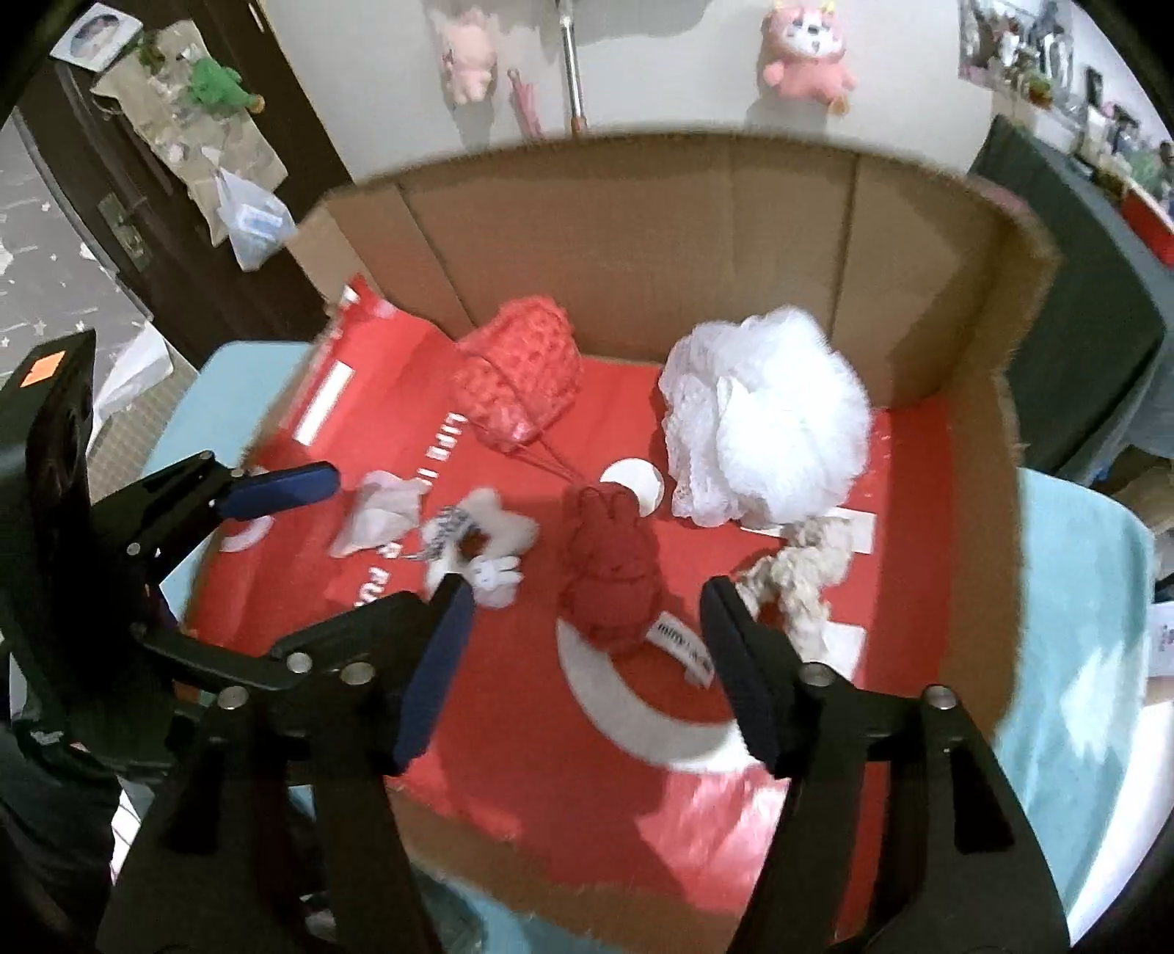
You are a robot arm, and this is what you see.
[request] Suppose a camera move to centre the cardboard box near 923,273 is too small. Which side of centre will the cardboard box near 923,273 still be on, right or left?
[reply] Right
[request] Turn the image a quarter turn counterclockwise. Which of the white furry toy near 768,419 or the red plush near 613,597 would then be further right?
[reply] The red plush
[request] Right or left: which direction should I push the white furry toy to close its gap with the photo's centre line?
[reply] Left
